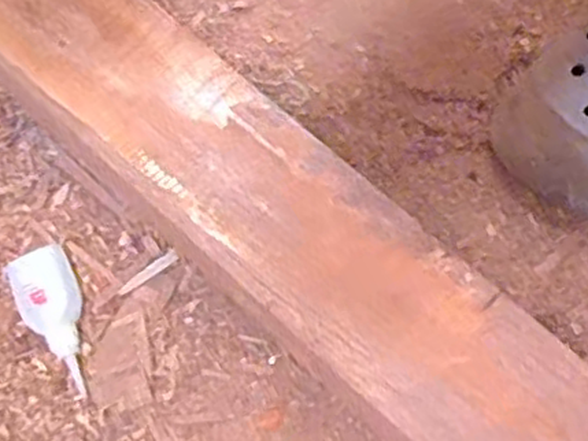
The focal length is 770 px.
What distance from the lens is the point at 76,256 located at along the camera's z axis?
454mm

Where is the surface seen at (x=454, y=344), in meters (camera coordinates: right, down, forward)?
(0.060, 0.046, 0.286)

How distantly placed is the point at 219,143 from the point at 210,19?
8.55 inches

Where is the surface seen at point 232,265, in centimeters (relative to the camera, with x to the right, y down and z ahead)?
(-2.4, 1.7, 30.0)

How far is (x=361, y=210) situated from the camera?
30.1 cm

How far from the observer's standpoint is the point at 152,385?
43.3 centimetres

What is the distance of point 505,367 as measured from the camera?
283mm

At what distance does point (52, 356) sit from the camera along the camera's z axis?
43.8 centimetres

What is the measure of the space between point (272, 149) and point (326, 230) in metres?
0.040

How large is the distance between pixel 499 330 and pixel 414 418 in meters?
0.045

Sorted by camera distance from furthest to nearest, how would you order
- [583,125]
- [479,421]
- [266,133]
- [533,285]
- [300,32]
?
[300,32], [533,285], [583,125], [266,133], [479,421]

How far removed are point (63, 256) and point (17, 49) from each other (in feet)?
0.501

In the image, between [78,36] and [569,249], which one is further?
[569,249]

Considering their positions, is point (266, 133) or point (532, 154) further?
point (532, 154)

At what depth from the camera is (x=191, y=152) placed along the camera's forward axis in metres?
0.309

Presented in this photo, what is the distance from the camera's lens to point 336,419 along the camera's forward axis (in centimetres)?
43.5

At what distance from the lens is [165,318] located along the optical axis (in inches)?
17.37

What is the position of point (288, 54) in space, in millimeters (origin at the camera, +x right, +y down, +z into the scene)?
(-4, -107, 495)

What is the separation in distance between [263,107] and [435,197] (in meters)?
0.189

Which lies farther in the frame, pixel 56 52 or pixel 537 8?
pixel 537 8

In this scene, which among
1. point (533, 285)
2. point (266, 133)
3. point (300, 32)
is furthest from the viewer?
point (300, 32)

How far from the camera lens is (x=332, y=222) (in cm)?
30.1
